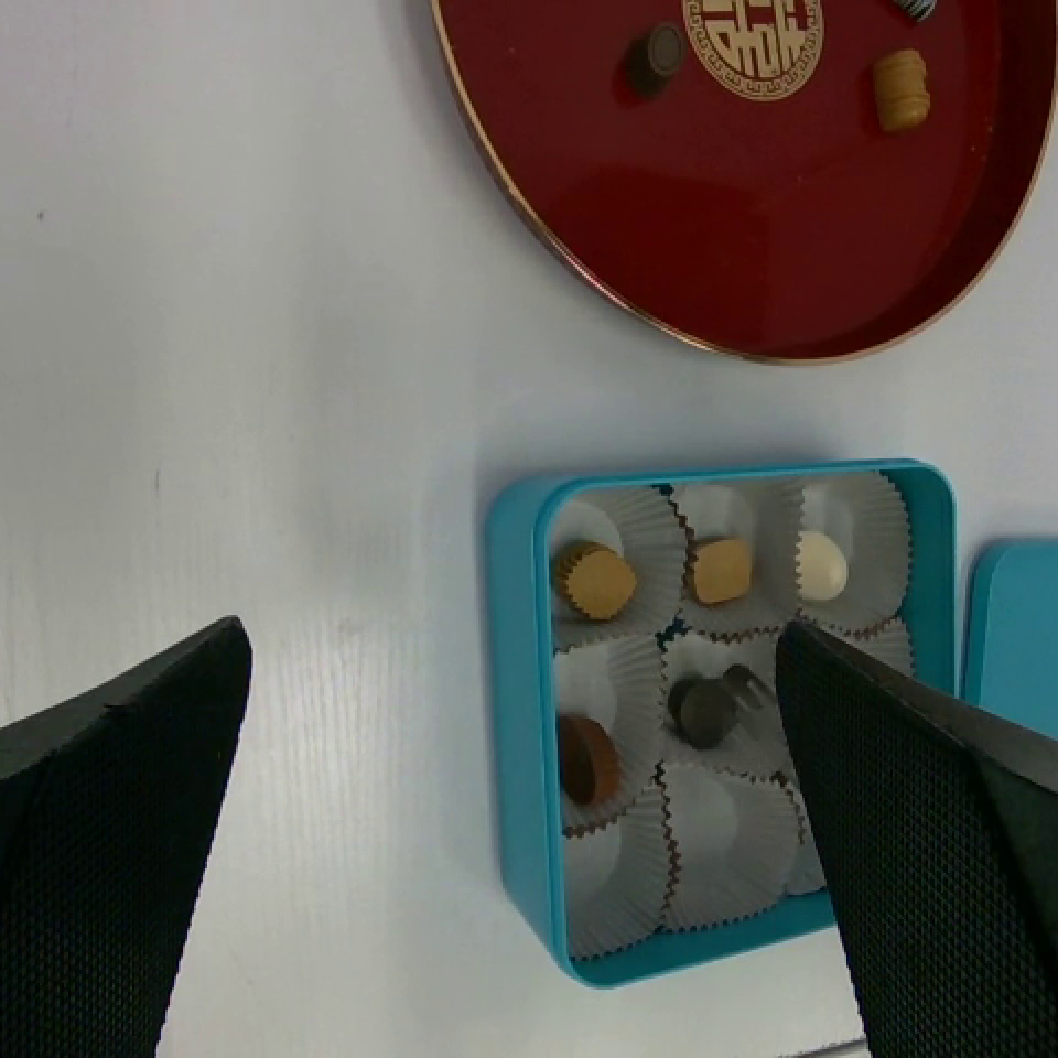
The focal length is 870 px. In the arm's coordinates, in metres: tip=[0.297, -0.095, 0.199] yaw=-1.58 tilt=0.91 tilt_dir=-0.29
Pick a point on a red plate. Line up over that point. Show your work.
Red plate: at (772, 230)
Going straight down, the gripper lands at: (347, 573)
Error right in the picture ~ 0.179 m
Error up in the picture ~ 0.145 m
Picture right, in the arm's axes = (cos(yaw), sin(yaw)) = (cos(-1.58), sin(-1.58)) = (-0.009, -1.000)
Picture up, in the arm's axes = (-sin(yaw), cos(yaw)) = (1.000, -0.009)
Move = error right * picture right + error up * picture up = 0.179 * (-0.009, -1.000) + 0.145 * (1.000, -0.009) = (0.143, -0.180) m
New position = tip + move = (0.297, -0.095) + (0.143, -0.180) = (0.440, -0.275) m
Distance to move = sqrt(0.143**2 + (-0.180)**2) = 0.230 m
Lined up to begin with (within 0.02 m)? 0.230 >= 0.02, so no
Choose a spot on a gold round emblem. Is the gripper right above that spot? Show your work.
Gold round emblem: at (761, 45)
Going straight down, the gripper lands at: (347, 573)
Error right in the picture ~ 0.171 m
Error up in the picture ~ 0.222 m
Picture right, in the arm's axes = (cos(yaw), sin(yaw)) = (cos(-1.58), sin(-1.58)) = (-0.009, -1.000)
Picture up, in the arm's axes = (-sin(yaw), cos(yaw)) = (1.000, -0.009)
Move = error right * picture right + error up * picture up = 0.171 * (-0.009, -1.000) + 0.222 * (1.000, -0.009) = (0.220, -0.173) m
New position = tip + move = (0.297, -0.095) + (0.220, -0.173) = (0.517, -0.268) m
Distance to move = sqrt(0.220**2 + (-0.173)**2) = 0.280 m
Lined up (within 0.02 m)? 0.280 >= 0.02, so no
